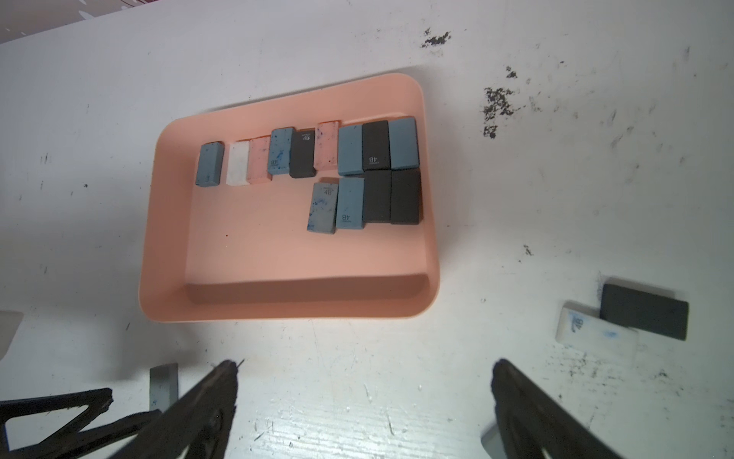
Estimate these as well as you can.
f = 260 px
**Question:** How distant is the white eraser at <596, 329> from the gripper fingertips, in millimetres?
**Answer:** 188mm

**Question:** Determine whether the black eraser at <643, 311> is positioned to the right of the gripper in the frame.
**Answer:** Yes

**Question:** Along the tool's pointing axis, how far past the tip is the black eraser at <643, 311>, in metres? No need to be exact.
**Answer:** 0.08m

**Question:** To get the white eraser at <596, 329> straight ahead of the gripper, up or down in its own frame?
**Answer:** Down

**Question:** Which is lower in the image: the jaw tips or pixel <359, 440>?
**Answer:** Pixel <359, 440>

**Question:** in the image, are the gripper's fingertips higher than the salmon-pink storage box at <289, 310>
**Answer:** No

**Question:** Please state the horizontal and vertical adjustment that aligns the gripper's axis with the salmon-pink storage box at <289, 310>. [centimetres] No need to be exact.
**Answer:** Left 7cm, then down 7cm

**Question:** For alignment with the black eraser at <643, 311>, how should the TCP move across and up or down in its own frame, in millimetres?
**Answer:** Right 194mm, then down 42mm

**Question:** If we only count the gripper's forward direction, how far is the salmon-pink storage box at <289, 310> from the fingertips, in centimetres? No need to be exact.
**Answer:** 11cm

